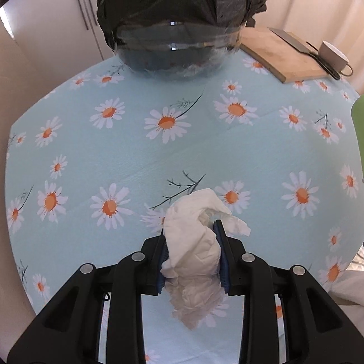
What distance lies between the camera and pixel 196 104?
0.777 ft

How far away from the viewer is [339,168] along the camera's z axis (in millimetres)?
201

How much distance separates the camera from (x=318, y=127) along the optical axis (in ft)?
0.743

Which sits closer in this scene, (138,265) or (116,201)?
(138,265)

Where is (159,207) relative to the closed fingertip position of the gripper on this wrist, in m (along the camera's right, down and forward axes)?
(-0.033, -0.007, 0.061)

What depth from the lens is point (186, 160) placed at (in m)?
0.208

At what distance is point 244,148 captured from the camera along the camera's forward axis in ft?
0.696

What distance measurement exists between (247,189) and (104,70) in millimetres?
358

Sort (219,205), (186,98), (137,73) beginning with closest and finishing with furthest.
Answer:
(219,205), (186,98), (137,73)

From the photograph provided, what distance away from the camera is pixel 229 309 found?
15.1 centimetres

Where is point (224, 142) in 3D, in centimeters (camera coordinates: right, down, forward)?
(5.4, -5.2, 21.6)

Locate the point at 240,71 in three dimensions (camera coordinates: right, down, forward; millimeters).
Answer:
(109, -214, 268)

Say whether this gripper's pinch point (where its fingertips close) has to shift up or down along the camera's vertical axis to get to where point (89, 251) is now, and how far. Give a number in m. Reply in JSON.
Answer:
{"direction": "down", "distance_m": 0.048}

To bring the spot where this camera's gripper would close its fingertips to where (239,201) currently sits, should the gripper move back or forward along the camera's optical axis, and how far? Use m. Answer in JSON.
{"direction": "forward", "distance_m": 0.060}

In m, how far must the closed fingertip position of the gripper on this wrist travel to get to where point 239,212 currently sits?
0.080

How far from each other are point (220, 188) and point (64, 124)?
276 mm

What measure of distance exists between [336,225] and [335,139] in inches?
6.43

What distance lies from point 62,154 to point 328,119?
1.583 ft

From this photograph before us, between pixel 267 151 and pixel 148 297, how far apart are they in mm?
235

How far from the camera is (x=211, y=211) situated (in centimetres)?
11.2

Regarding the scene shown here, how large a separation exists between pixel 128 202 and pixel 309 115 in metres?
0.330

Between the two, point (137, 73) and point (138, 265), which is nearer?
point (138, 265)

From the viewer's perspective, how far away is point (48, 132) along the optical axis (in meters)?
0.235

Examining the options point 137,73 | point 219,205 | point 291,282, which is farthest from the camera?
point 137,73

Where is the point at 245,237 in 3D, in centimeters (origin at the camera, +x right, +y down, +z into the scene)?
(7.1, 6.3, 17.8)

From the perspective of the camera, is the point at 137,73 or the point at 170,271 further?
the point at 137,73

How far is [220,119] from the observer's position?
0.227 metres
